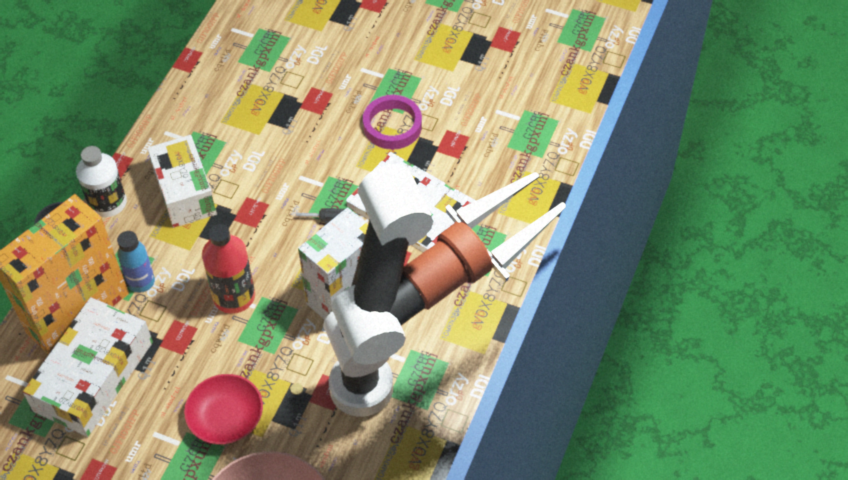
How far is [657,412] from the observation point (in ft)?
10.017

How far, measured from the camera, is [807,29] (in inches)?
144.42

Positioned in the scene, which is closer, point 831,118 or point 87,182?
point 87,182

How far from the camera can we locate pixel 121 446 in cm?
201.9

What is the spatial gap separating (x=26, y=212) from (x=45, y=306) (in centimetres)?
142.4

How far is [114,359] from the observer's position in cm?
202.6

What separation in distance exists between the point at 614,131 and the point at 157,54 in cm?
191.6

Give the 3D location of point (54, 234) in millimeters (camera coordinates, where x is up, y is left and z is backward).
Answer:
(8, 520, -1975)

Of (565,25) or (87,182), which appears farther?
(565,25)

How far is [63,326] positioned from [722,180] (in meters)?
1.844

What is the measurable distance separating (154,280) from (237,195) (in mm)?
201

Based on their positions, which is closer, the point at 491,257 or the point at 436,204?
the point at 491,257

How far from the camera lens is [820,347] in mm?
3139

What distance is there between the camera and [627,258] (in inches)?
115.51

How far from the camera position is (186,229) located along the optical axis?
222.9 centimetres

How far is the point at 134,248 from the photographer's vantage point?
2.080m

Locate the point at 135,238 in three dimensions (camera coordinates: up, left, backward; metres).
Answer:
(0.002, 0.428, -2.079)
